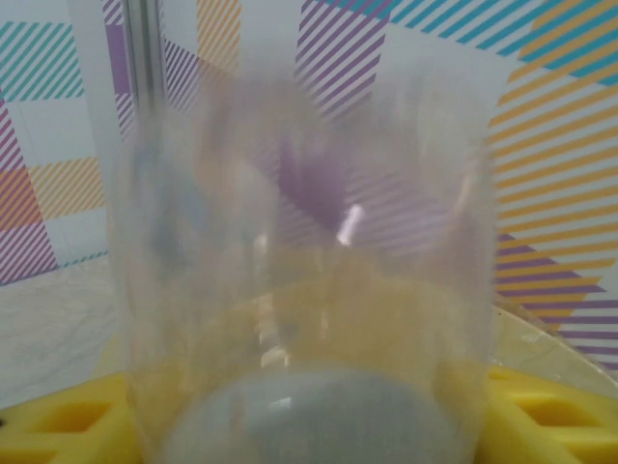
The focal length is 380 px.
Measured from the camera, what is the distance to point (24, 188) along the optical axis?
51.8 cm

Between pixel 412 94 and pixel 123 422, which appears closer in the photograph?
pixel 123 422

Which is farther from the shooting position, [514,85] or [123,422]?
[514,85]

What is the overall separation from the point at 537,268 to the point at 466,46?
0.433ft

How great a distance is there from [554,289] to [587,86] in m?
0.107

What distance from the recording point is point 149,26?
1.559 ft

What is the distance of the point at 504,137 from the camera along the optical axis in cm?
21.0

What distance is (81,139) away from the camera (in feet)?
1.747

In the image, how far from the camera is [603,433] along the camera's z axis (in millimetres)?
57

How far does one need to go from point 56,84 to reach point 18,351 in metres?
0.341

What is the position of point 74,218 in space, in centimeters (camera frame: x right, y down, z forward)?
(-35.8, -2.2, 58.7)

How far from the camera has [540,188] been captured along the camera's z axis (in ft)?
0.668

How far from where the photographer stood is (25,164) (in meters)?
0.504

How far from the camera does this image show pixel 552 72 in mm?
184

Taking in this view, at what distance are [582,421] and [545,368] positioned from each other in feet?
0.603

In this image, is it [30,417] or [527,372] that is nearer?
[30,417]

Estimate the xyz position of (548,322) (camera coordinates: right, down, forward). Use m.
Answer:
(0.143, 0.052, 0.220)

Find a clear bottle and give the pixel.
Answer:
(299,290)
